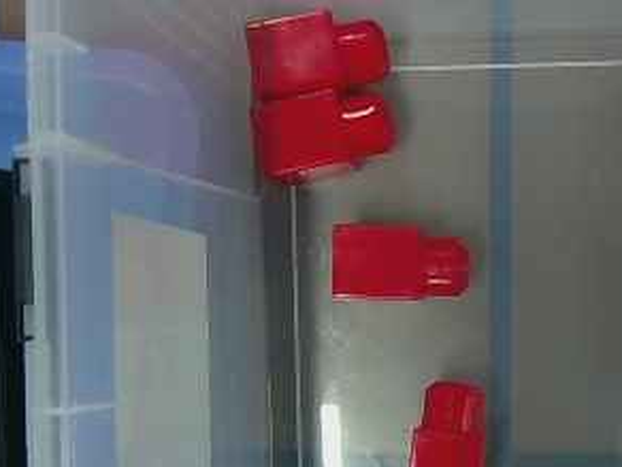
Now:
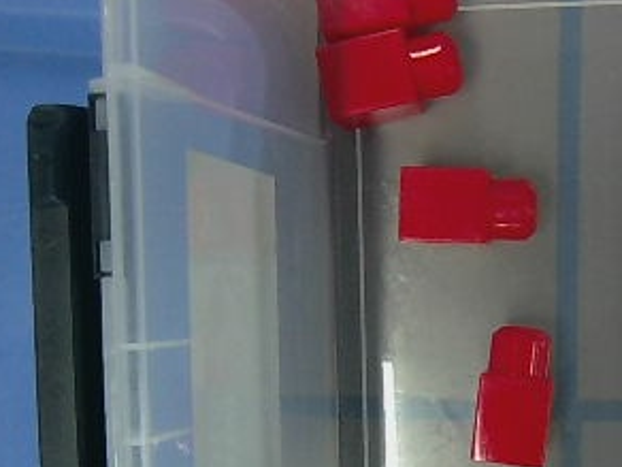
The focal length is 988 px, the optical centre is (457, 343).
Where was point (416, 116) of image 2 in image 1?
[350, 173]
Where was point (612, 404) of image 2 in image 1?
[545, 456]
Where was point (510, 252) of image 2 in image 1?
[443, 308]
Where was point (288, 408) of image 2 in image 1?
[220, 465]
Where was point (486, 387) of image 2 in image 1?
[420, 441]
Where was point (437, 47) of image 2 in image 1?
[371, 108]
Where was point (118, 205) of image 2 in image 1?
[42, 270]
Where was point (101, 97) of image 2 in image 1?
[25, 162]
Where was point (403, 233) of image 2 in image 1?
[337, 288]
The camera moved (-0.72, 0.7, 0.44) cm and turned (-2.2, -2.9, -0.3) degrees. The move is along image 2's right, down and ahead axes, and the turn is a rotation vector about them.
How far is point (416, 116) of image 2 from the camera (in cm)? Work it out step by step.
In image 1: (350, 173)
Lens distortion: small
With the camera's turn undone = (350, 173) rotated by (2.2, 2.9, 0.3) degrees = (401, 134)
Parallax in y = 134 - 116 = 18 px
Pixels from centre = 134 - 343 = -209 px
Depth = (focal length × move down - pixels from centre × move ahead) / parallax = (988 × 0.7 - (-209) × 0.44) / 18 = (691.6 - (-91.96)) / 18 = 783.56 / 18 = 43.5 cm
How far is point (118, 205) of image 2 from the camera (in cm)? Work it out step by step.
In image 1: (42, 270)
Lens distortion: small
With the camera's turn undone = (42, 270) rotated by (2.2, 2.9, 0.3) degrees = (99, 232)
Parallax in y = 232 - 205 = 27 px
Pixels from centre = 232 - 343 = -111 px
Depth = (focal length × move down - pixels from centre × move ahead) / parallax = (988 × 0.7 - (-111) × 0.44) / 27 = (691.6 - (-48.84)) / 27 = 740.44 / 27 = 27.4 cm
